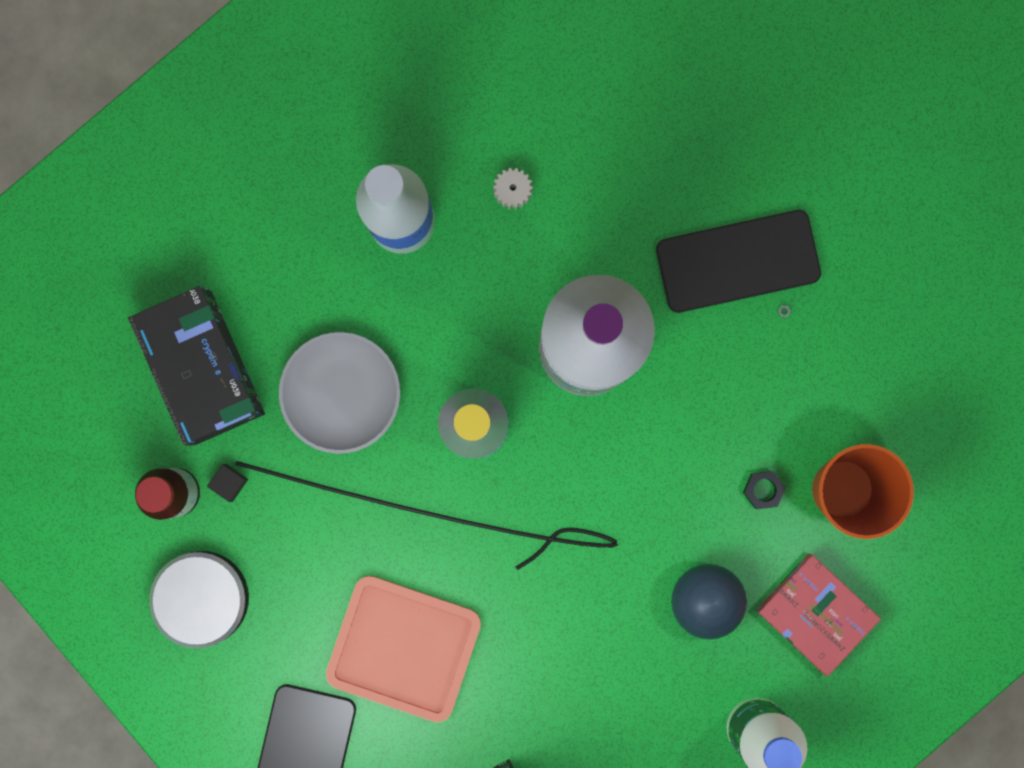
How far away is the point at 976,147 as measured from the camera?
1712 mm

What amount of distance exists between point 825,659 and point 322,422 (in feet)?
1.633

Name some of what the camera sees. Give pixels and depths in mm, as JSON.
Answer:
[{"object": "phone", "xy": [738, 261], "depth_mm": 1700}, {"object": "can", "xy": [199, 599], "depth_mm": 1663}]

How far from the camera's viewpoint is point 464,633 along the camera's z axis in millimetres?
1693

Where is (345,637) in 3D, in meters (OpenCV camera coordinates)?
(-0.150, 0.228, 1.685)

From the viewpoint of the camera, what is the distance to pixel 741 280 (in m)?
1.699

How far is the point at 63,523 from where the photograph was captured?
1.701 meters

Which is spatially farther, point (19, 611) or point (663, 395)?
point (19, 611)

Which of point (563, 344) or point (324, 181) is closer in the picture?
point (563, 344)

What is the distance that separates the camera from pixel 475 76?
171.6 centimetres

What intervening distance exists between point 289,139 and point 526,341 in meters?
0.285

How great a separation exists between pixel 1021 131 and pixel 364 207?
0.614 metres

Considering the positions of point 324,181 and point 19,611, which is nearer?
point 324,181

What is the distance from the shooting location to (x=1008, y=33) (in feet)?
5.630

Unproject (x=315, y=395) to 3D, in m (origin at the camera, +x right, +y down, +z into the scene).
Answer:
(-0.178, 0.010, 1.701)

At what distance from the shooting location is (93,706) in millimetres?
2588

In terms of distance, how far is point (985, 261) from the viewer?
5.603ft

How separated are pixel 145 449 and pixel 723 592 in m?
0.536
